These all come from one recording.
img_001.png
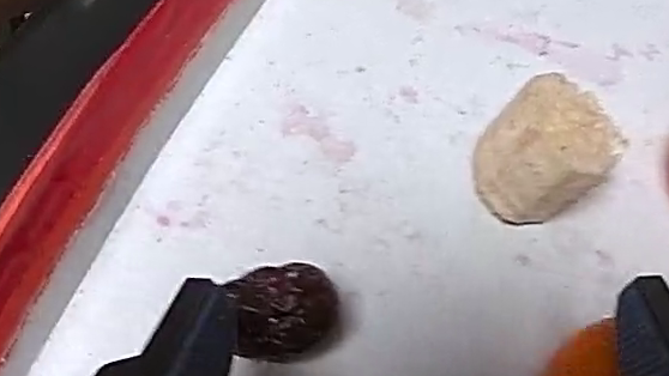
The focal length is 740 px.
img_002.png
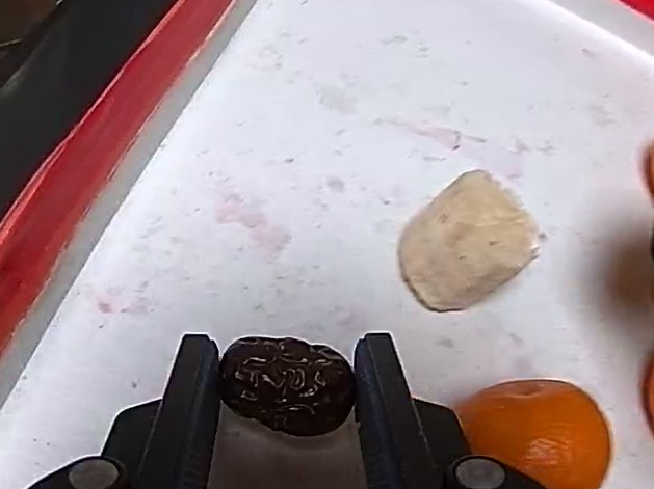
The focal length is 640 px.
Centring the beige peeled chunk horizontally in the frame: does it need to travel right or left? Left.
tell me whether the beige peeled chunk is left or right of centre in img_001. Right.
